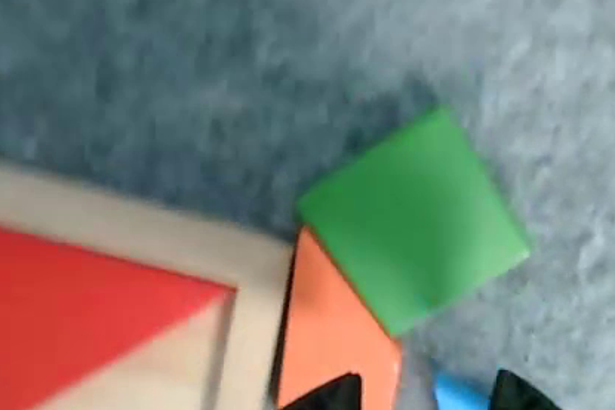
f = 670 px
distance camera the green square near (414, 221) Approximately 13.3 centimetres.
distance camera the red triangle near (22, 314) Approximately 14.1 centimetres.
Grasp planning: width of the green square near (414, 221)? Something like 3.5 centimetres.
